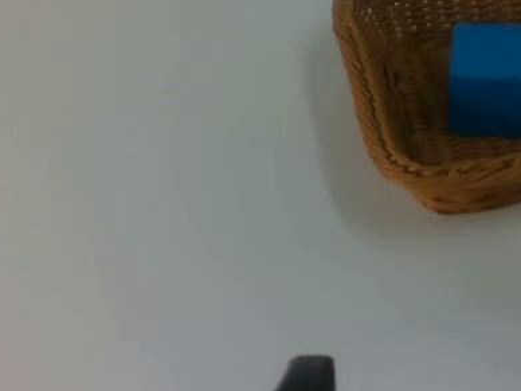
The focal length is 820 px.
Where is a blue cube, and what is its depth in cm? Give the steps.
Position in the image: (493, 61)
Edge pixels: (492, 24), (492, 136)
Size in the image = 136 - 24 = 112 px
True size ~ 6.8 cm
Depth = focal length * true size / size in the image = 820 * 6.8 / 112 = 49.8 cm
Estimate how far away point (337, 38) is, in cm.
51.1
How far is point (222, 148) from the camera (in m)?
0.542
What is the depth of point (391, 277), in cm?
46.8
